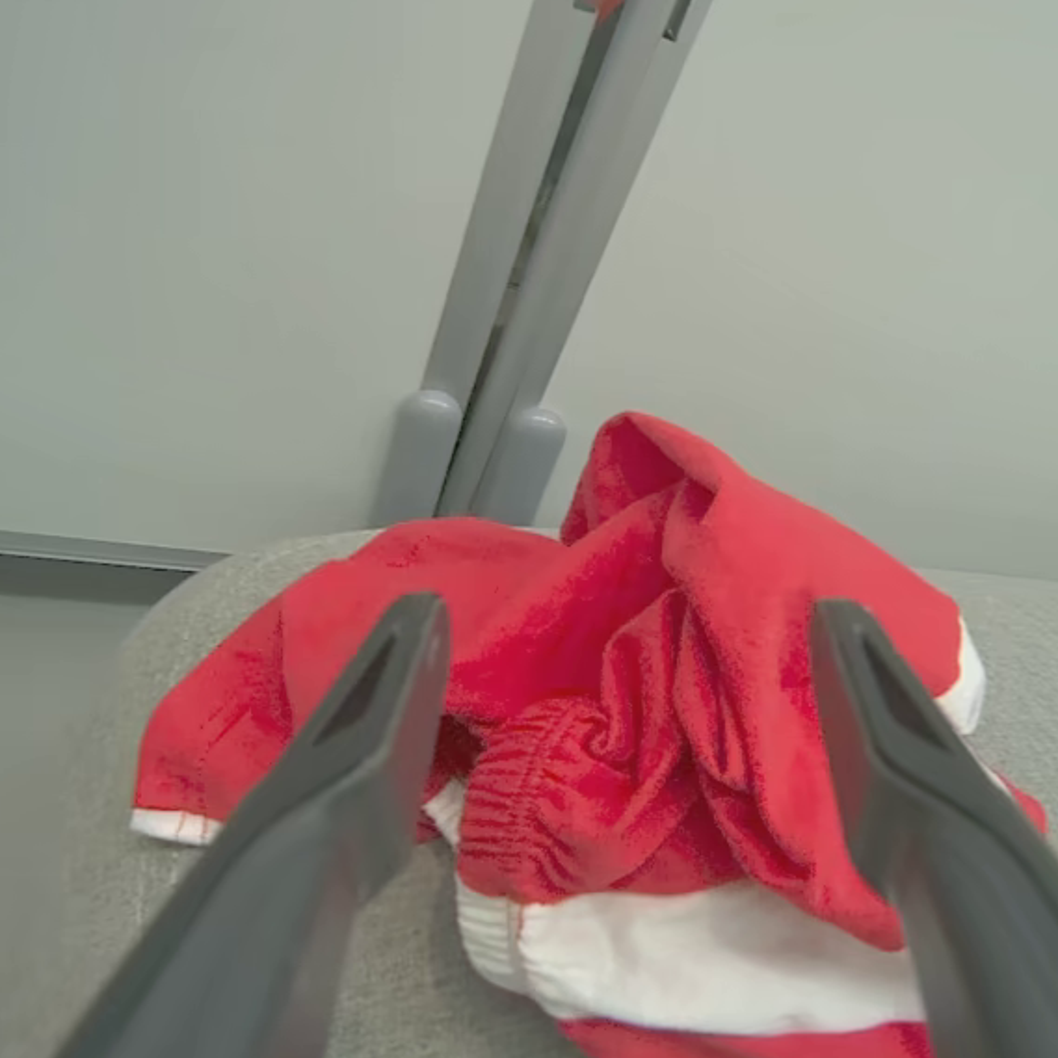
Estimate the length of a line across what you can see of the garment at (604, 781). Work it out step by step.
Real size ≈ 10.7 cm
Edge pixels: (502, 984), (756, 481)
Apparent size = sqrt((756 - 502)^2 + (984 - 481)^2) = 563 px
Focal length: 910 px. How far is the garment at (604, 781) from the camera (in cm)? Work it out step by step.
Distance = focal length * real size / apparent size = 910 * 10.7 / 563 = 17.3 cm
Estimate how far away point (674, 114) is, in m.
0.477
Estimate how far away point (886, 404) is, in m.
0.649
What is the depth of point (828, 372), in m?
0.618
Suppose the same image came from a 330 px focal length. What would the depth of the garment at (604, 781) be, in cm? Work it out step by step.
Distance = focal length * real size / apparent size = 330 * 10.7 / 563 = 6.3 cm
